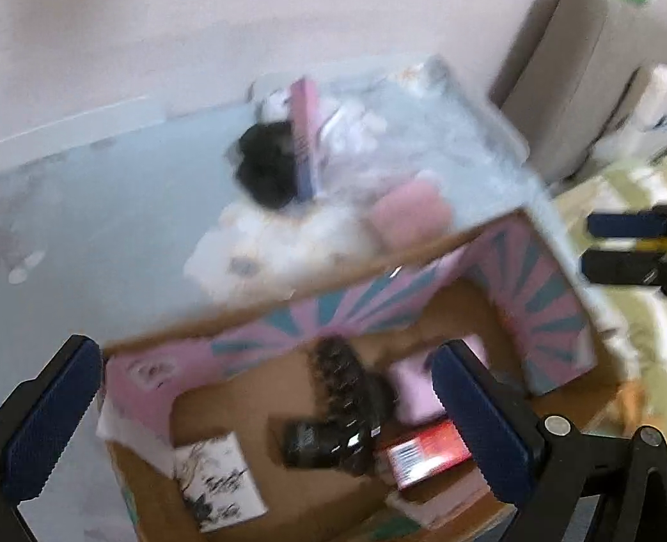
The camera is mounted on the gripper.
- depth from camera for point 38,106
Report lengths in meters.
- Point 38,106 sits about 0.27m away.
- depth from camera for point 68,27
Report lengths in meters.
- Point 68,27 sits about 0.22m away.
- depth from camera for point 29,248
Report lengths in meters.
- Point 29,248 sits about 0.27m away.
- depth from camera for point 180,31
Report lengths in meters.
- Point 180,31 sits about 0.27m away.
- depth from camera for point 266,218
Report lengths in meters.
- Point 266,218 sits about 0.33m away.
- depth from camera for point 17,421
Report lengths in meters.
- Point 17,421 sits about 0.06m away.
